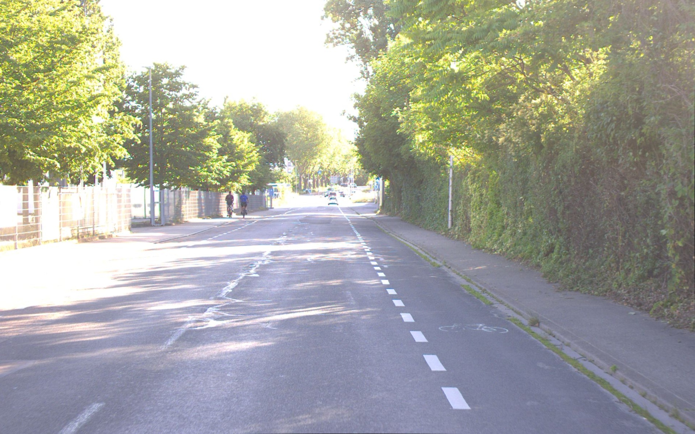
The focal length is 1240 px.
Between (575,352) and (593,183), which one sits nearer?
(575,352)

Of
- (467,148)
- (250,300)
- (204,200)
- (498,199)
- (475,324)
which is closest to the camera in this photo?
(475,324)

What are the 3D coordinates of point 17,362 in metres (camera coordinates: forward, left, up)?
(10.79, 2.85, -1.30)

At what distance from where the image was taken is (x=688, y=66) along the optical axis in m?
15.3

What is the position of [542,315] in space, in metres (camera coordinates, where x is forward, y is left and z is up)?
(14.52, -2.31, -1.20)

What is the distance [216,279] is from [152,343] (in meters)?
8.28

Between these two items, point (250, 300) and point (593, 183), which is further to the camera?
point (593, 183)

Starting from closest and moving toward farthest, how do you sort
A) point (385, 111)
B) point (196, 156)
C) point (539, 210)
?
point (539, 210)
point (385, 111)
point (196, 156)

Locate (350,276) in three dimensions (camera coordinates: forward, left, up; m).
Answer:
(20.78, -0.08, -1.07)

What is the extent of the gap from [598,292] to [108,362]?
8751 millimetres

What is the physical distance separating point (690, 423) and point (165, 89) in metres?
55.6

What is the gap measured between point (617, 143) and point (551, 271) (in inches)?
162

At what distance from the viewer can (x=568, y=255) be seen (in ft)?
73.7

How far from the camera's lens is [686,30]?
50.0ft

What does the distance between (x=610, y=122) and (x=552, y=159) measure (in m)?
4.84

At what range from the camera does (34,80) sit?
31.7m

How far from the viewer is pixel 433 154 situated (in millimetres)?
52971

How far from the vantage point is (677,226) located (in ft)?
47.5

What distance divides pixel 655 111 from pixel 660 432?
9.77 metres

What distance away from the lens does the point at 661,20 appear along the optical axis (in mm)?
16110

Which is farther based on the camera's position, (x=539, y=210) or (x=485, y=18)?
(x=539, y=210)

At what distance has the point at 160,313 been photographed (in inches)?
593

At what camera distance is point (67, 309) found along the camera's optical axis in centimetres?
1569
